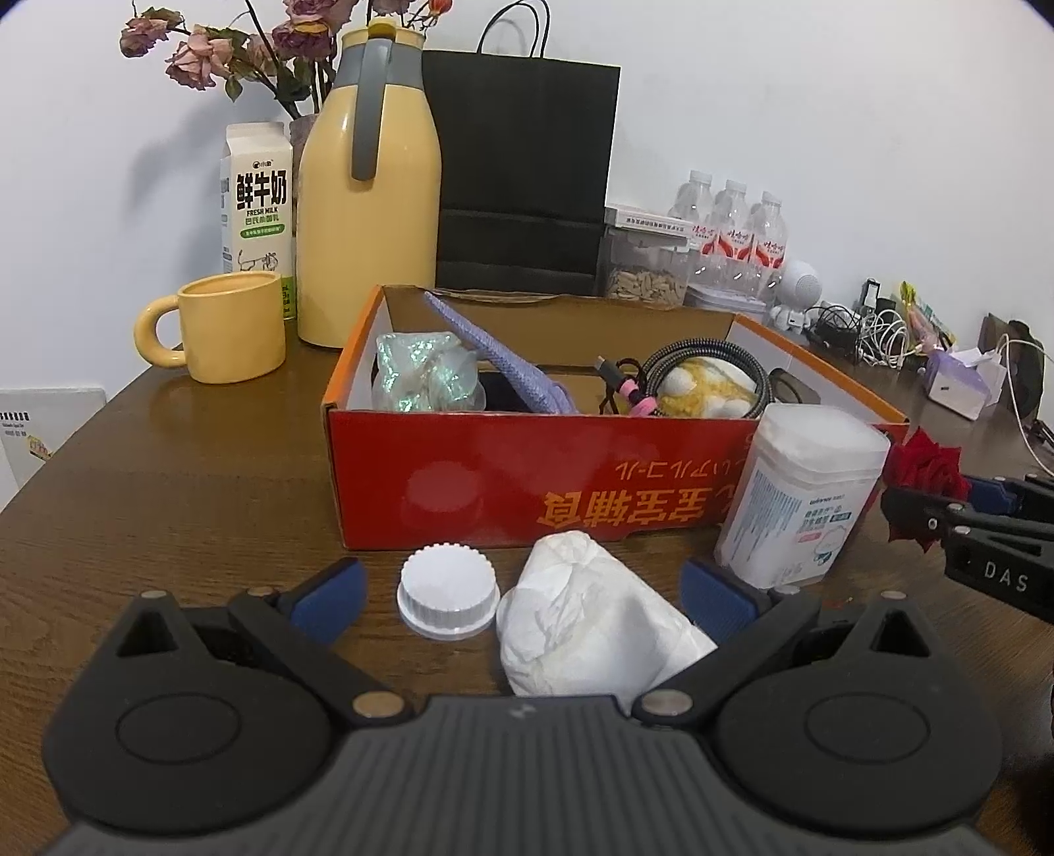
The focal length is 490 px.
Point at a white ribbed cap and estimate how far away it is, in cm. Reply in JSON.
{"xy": [448, 596], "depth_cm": 17.4}
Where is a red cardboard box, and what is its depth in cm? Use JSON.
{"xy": [481, 479], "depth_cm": 19.6}
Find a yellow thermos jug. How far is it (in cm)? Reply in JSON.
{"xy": [371, 164], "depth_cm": 33.7}
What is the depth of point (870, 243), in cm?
67.7
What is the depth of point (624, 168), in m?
0.61
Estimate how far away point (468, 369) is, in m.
0.24
